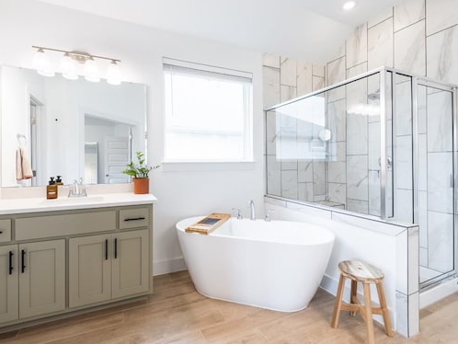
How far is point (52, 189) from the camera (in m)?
2.15
